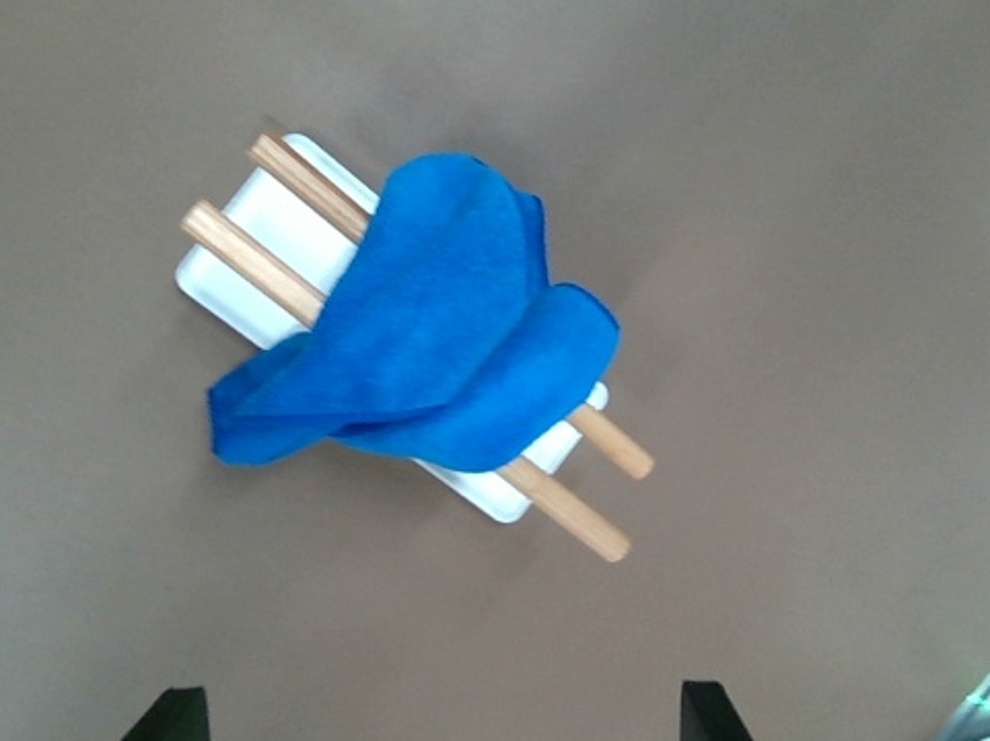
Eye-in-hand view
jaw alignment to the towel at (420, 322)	Left: 2.1 centimeters, up: 7.9 centimeters.
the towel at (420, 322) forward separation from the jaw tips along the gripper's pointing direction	16.2 centimeters.
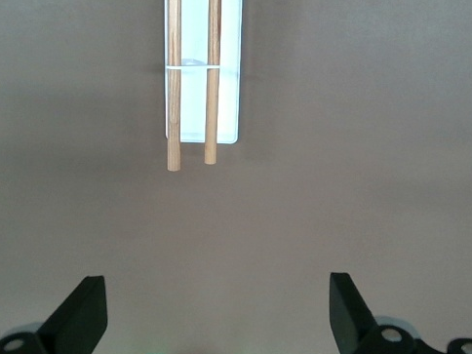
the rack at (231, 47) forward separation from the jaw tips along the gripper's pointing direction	37.6 centimeters.
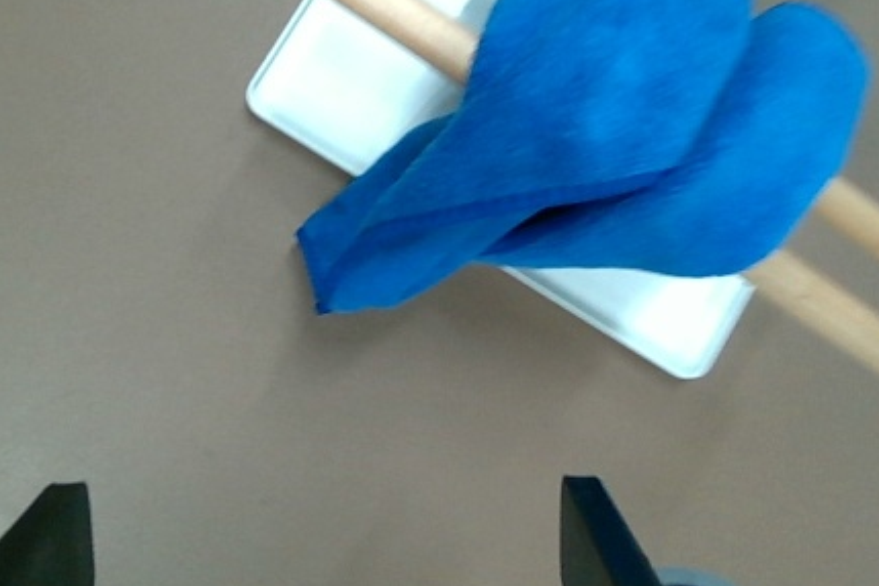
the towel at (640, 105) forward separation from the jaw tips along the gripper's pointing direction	5.5 centimeters.
